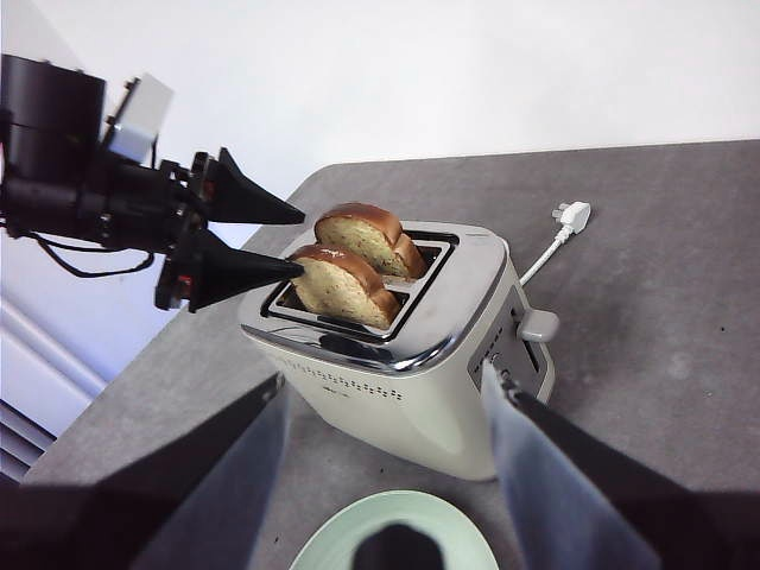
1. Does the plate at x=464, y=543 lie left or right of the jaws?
right
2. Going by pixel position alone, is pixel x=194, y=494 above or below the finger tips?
below
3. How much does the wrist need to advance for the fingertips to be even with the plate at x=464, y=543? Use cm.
21.4
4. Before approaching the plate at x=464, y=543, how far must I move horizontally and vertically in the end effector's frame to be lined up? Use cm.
right by 6.2 / down by 28.1
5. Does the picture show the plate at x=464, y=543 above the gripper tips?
no
